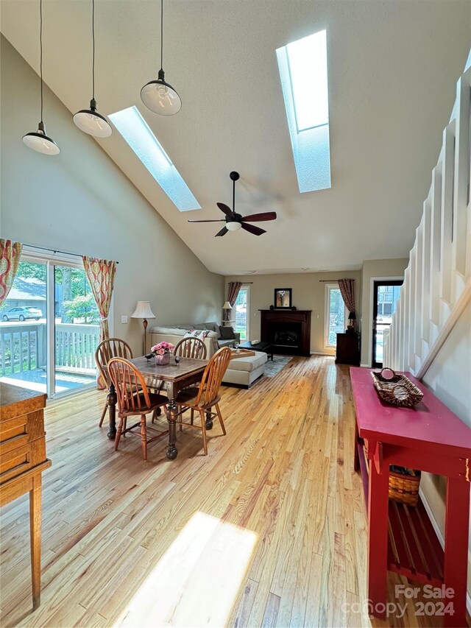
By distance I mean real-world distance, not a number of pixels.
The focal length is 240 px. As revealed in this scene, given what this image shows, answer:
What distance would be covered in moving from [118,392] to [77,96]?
4.00 meters

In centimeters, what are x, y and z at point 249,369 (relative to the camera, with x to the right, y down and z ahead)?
(24, 97, 421)

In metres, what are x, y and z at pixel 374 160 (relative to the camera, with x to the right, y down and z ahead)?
(2.01, -2.21, 3.50)

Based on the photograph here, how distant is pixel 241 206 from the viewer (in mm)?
4688

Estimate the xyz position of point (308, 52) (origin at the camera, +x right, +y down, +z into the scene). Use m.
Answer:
(0.82, -2.92, 2.72)

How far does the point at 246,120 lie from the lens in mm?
3252

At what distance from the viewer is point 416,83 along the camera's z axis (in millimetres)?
2613

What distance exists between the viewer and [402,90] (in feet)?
8.83

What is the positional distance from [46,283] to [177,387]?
268 cm

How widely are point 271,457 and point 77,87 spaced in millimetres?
5057

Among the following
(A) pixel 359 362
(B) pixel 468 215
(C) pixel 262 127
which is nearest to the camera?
(B) pixel 468 215

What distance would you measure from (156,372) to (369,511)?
5.81ft

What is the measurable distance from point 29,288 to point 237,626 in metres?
3.87

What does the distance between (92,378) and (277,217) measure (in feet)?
14.8

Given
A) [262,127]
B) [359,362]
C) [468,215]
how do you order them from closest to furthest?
1. [468,215]
2. [262,127]
3. [359,362]

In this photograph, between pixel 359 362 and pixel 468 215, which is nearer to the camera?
pixel 468 215

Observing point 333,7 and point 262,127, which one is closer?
point 333,7

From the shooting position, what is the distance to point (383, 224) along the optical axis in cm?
458

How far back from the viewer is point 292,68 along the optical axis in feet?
9.37

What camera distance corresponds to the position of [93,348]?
13.5ft

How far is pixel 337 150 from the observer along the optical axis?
3457 millimetres

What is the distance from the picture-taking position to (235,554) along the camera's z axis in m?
1.36

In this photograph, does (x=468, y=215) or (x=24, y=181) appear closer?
(x=468, y=215)
